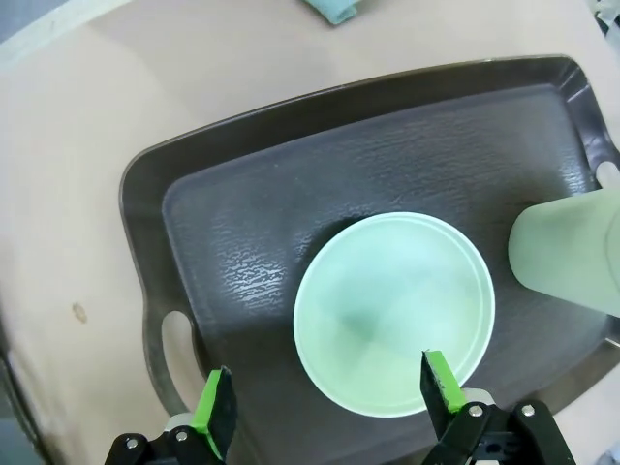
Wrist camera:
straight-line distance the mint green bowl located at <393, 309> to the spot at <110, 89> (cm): 24.1
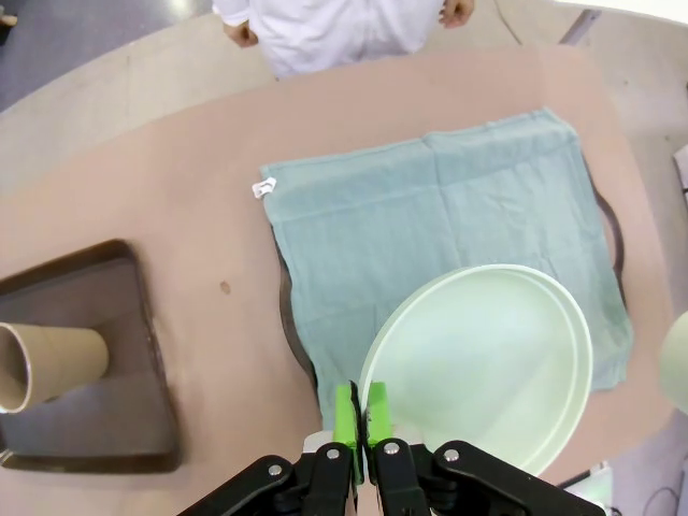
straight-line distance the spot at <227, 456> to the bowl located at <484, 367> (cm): 34.9
